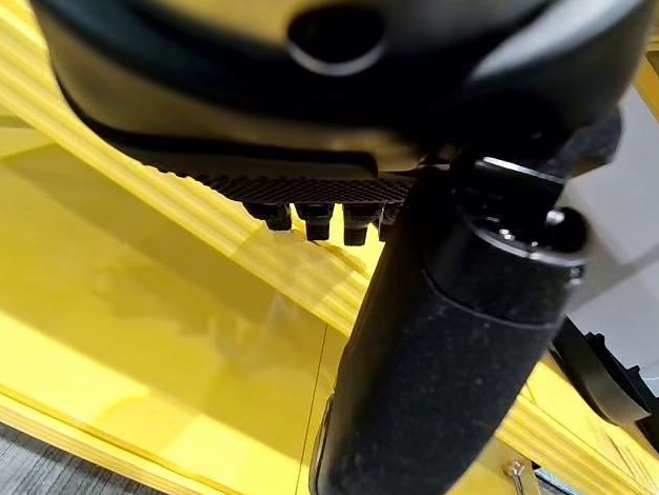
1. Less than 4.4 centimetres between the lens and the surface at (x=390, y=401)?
No
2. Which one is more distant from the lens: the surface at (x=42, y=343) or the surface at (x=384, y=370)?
surface at (x=42, y=343)
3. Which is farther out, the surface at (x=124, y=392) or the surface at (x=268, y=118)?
surface at (x=124, y=392)
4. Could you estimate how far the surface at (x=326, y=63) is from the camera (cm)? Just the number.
4.8
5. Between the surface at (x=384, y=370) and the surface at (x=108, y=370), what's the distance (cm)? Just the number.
50.6
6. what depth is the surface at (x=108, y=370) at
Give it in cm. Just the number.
44.4
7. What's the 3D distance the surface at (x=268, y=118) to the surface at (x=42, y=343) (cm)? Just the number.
53.2
